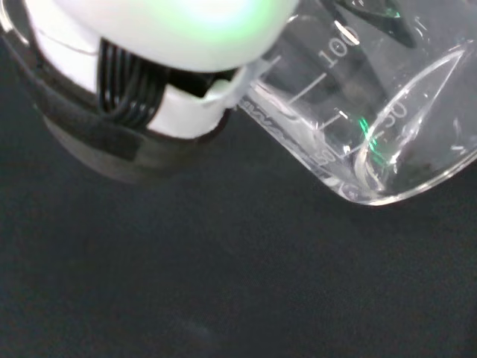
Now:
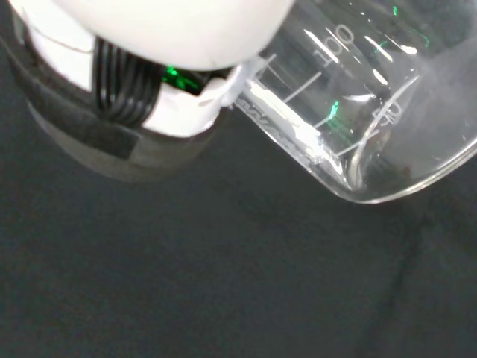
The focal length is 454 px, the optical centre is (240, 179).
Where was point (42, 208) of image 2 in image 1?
[108, 237]
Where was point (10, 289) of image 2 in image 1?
[90, 317]
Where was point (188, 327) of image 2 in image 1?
[266, 332]
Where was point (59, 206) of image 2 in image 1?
[123, 233]
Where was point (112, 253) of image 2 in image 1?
[177, 268]
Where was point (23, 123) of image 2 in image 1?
[82, 166]
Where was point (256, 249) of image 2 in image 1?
[324, 242]
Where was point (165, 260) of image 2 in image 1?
[231, 267]
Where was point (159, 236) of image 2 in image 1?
[221, 244]
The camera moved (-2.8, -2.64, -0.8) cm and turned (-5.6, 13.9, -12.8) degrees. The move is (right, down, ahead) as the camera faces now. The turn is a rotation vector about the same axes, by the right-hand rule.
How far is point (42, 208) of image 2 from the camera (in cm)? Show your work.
Match in image 1: (108, 237)
Lens distortion: small
Without the rotation = (108, 237) rotated by (5.6, -13.9, 12.8) degrees = (-27, 149)
Parallax in x = -27 − 42 = -69 px
Pixels from centre = -27 − 240 = -267 px
Depth = (focal length × move right − pixels from centre × move ahead) / parallax = (454 × (-2.8) − (-267) × (-0.8)) / (-69) = (-1271.2 − 213.6) / (-69) = -1484.8 / (-69) = 21.5 cm
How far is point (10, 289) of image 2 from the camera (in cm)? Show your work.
Match in image 1: (90, 317)
Lens distortion: small
Without the rotation = (90, 317) rotated by (5.6, -13.9, 12.8) degrees = (-66, 231)
Parallax in x = -66 − 10 = -76 px
Pixels from centre = -66 − 240 = -306 px
Depth = (focal length × move right − pixels from centre × move ahead) / parallax = (454 × (-2.8) − (-306) × (-0.8)) / (-76) = (-1271.2 − 244.8) / (-76) = -1516 / (-76) = 19.9 cm
